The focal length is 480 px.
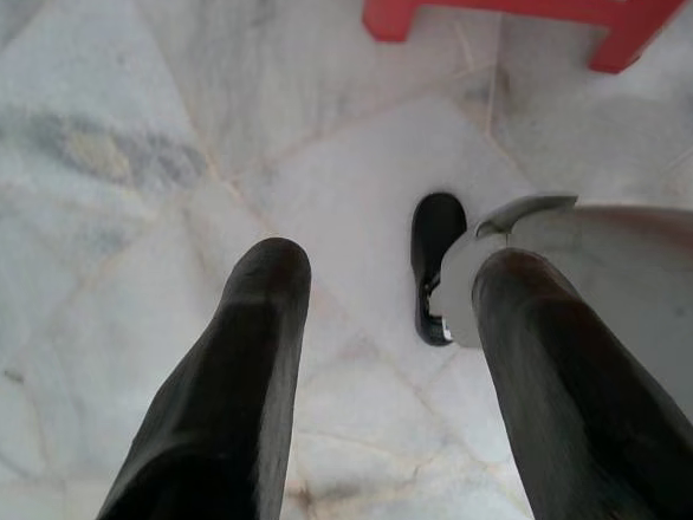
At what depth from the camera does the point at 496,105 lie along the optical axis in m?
0.608

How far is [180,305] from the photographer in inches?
26.56

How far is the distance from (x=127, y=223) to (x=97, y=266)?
0.249 ft

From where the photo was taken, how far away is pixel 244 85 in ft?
2.087

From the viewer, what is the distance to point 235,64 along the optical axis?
0.635 meters

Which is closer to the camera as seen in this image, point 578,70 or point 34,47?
point 578,70

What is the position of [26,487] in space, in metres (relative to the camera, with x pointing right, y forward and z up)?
(-0.478, 0.733, -0.340)

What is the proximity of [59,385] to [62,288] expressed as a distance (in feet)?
0.470

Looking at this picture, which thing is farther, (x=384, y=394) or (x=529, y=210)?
(x=384, y=394)

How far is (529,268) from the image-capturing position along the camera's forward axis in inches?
3.56

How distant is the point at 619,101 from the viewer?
23.46 inches

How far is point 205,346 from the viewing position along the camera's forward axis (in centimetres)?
6.7

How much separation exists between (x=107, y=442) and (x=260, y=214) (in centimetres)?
40.6

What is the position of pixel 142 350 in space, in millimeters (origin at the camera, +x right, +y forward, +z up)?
(-288, 688, -128)

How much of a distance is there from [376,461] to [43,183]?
60.6cm

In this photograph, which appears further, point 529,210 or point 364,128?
point 364,128

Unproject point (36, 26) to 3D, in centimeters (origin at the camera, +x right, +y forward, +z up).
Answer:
(-42.5, 66.2, 32.1)

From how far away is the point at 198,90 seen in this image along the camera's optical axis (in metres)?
0.644

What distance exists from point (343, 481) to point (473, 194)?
431 millimetres

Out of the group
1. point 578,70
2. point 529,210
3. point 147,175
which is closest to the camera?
point 529,210

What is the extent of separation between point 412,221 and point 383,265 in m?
0.069

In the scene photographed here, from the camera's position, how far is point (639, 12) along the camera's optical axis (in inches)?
18.09

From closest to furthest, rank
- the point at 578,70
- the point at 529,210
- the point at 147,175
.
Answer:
the point at 529,210 → the point at 578,70 → the point at 147,175
